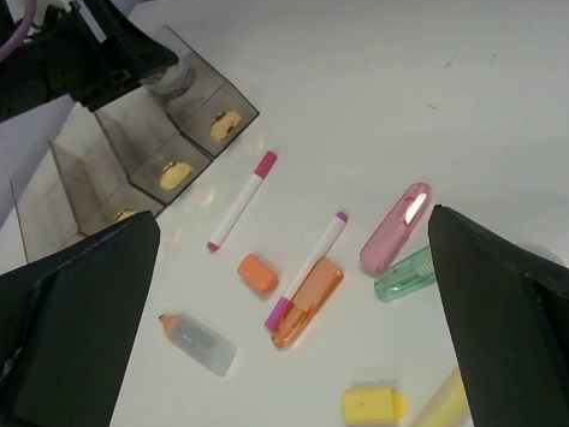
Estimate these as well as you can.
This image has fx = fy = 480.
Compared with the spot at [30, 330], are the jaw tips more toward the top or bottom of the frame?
top
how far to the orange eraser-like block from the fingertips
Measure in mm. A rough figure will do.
309 mm
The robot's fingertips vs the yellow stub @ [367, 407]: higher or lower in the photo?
higher
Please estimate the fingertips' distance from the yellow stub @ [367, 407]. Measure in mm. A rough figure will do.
244 mm
